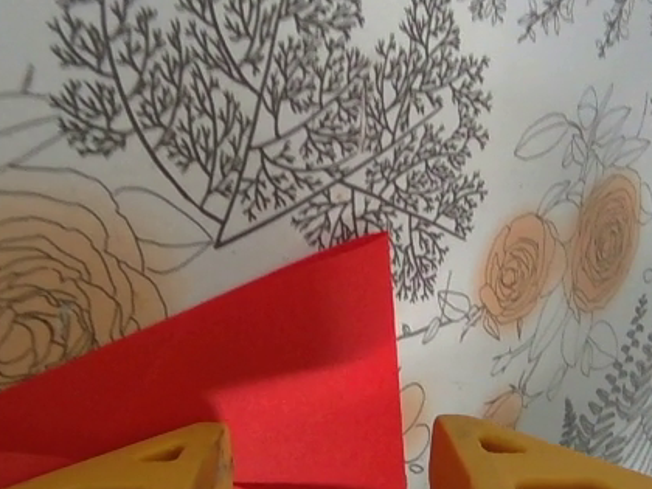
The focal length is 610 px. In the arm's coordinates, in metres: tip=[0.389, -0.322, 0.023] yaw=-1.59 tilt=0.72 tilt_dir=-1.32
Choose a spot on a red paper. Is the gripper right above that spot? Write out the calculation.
Red paper: pixel (287, 359)
Spot straight below the gripper: (291, 420)
Error right in the image ~ 0.000 m
Error up in the image ~ 0.011 m
Image right, in the arm's axes = (cos(yaw), sin(yaw)) = (cos(-1.59), sin(-1.59)) = (-0.019, -1.000)
Image up, in the arm's axes = (-sin(yaw), cos(yaw)) = (1.000, -0.019)
Move = error right * image right + error up * image up = 0.000 * (-0.019, -1.000) + 0.011 * (1.000, -0.019) = (0.011, 0.000) m
Goal = tip + move = (0.389, -0.322) + (0.011, 0.000) = (0.400, -0.322) m
Distance to move = sqrt(0.011**2 + 0.000**2) = 0.011 m
Lined up (within 0.02 m)? 0.011 < 0.02, so yes
